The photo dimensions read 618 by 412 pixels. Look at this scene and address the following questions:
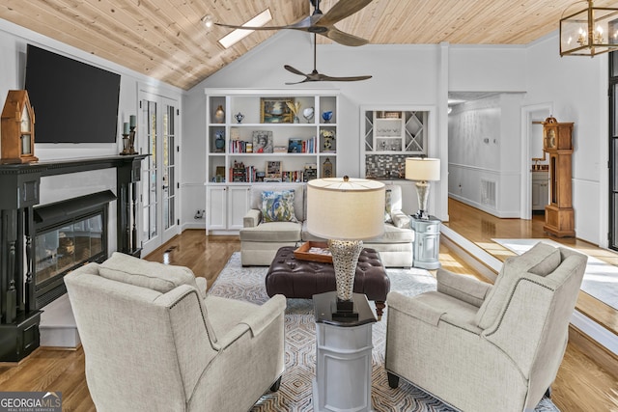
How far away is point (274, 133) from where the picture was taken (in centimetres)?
756

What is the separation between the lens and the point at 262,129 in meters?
7.55

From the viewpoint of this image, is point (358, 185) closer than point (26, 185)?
Yes

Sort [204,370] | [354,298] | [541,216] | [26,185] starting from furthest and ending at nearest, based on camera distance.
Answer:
1. [541,216]
2. [26,185]
3. [354,298]
4. [204,370]

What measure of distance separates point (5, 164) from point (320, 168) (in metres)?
5.22

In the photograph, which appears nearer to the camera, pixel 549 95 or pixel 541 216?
pixel 549 95

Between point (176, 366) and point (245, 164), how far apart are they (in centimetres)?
606

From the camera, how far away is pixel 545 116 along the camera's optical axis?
7957mm

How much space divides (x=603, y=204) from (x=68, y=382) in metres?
6.15

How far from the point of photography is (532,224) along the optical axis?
727 cm

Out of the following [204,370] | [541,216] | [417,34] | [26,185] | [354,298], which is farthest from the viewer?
[541,216]

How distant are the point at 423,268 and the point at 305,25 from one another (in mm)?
3444

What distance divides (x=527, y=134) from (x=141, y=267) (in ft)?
24.5

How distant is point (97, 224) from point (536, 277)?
4.18 metres

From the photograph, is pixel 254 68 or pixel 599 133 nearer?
pixel 599 133

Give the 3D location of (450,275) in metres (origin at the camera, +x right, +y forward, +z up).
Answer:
(0.97, 2.95, -0.48)

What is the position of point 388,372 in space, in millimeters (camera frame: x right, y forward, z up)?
(483, 2596, -1012)

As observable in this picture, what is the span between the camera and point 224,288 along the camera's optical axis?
4.48m

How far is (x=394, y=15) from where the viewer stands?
5754 millimetres

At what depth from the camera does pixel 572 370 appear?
9.23 feet

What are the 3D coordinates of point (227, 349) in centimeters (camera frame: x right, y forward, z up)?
(-39, 203, -68)

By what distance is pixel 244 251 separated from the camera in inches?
207

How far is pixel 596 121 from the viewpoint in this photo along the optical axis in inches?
224
